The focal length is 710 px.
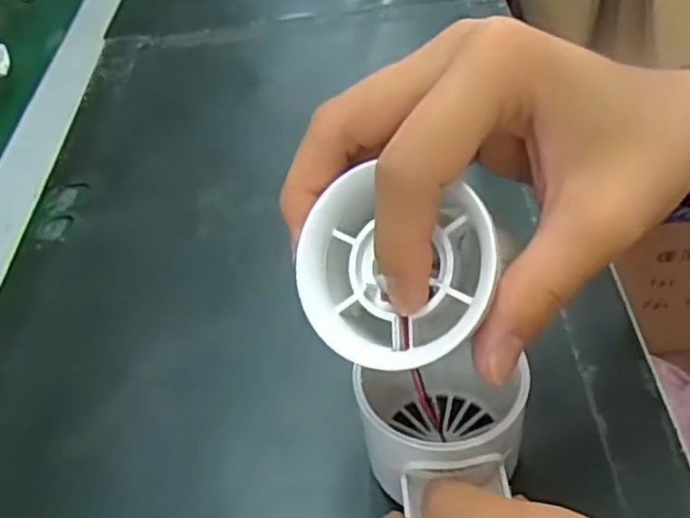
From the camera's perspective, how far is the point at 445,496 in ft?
0.620

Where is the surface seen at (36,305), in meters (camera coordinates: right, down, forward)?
(-0.151, 0.023, 0.347)

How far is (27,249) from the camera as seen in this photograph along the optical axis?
377mm

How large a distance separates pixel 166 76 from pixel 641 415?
377 mm

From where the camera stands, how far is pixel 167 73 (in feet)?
1.635

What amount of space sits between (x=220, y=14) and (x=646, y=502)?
0.470 metres

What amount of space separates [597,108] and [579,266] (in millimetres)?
41

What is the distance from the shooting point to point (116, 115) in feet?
1.526

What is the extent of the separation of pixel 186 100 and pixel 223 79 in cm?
3.1

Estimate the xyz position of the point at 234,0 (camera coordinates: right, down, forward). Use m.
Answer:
(-0.091, -0.211, 0.579)

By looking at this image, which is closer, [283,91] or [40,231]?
[40,231]

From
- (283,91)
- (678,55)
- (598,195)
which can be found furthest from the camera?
(283,91)

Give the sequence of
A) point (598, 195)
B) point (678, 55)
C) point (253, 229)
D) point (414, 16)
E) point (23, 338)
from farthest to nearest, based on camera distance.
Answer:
1. point (414, 16)
2. point (678, 55)
3. point (253, 229)
4. point (23, 338)
5. point (598, 195)

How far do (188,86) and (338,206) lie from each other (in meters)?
0.322

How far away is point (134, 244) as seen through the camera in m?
0.374

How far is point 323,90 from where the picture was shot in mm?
465

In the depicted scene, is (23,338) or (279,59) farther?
(279,59)

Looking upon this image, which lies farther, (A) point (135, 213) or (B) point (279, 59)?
(B) point (279, 59)

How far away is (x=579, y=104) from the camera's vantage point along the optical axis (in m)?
0.181

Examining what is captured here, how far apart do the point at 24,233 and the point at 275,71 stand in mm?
198

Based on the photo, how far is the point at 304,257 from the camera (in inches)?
7.85

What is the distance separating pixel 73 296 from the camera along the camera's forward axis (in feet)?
1.145

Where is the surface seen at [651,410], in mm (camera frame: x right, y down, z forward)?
(117, 58, 270)
